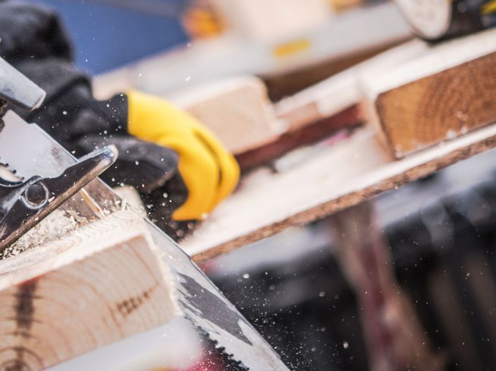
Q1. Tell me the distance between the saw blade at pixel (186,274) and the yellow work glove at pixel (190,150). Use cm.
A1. 12.5 cm.

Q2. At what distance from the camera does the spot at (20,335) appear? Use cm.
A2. 39.2 cm.

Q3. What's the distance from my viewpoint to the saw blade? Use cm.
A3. 43.6 cm.

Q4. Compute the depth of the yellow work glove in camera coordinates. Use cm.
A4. 54.7 cm.

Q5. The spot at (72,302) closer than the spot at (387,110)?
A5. Yes.

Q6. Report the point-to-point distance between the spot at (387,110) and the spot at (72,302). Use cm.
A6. 24.0 cm.

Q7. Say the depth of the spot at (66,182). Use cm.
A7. 43.2 cm.

